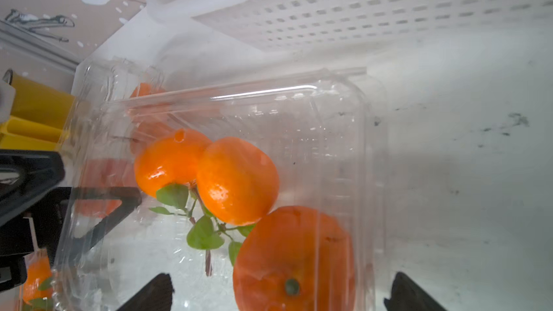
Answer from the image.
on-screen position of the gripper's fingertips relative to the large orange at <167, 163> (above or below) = below
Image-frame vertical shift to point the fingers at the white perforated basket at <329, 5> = up
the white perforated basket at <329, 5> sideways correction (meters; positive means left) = -0.029
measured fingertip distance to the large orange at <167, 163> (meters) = 0.125
